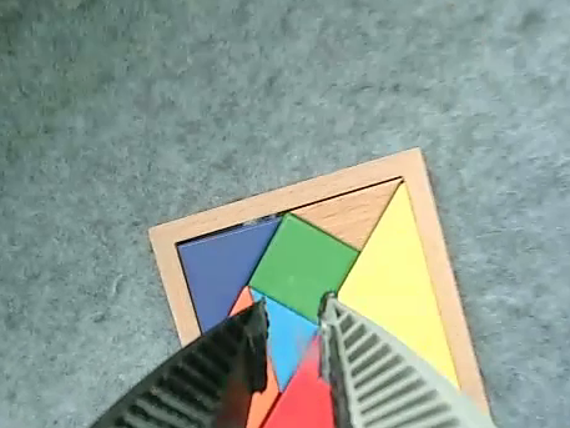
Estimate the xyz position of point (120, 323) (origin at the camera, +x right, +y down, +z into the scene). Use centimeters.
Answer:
(-7.7, 5.1, 26.3)

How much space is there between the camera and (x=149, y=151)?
10.12 inches

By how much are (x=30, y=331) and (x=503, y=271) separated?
218mm

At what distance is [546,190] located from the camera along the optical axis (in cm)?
23.1

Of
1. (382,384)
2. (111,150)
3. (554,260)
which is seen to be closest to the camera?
(382,384)

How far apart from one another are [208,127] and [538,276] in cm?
15.5

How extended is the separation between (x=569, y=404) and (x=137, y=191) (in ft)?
0.69

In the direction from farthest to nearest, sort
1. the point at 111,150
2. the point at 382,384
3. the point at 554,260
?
the point at 111,150, the point at 554,260, the point at 382,384

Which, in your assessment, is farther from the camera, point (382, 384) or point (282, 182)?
point (282, 182)

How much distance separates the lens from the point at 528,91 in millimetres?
231

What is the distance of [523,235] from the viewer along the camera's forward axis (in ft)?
0.77

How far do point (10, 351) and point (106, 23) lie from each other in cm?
16.0

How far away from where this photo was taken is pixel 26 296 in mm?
270

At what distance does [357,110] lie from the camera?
24.2cm

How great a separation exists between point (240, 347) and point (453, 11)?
180mm

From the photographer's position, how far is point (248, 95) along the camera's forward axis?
0.25 metres

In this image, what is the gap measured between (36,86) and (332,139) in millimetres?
138

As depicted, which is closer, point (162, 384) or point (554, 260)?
point (162, 384)

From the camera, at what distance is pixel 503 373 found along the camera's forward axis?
0.24 metres

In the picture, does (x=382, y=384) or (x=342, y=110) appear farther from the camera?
(x=342, y=110)

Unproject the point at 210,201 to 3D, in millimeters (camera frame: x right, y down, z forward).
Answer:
(-34, -6, 254)

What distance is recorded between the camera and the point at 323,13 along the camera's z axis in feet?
0.79

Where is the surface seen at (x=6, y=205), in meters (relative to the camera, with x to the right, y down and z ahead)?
(-0.131, -0.004, 0.269)
